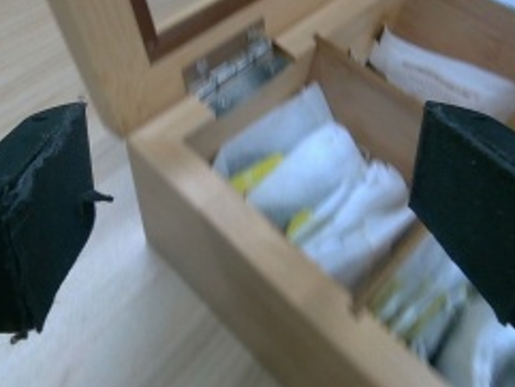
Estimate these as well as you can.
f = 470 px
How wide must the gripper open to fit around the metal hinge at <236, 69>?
1.9 cm

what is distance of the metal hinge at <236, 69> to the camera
16.1 cm

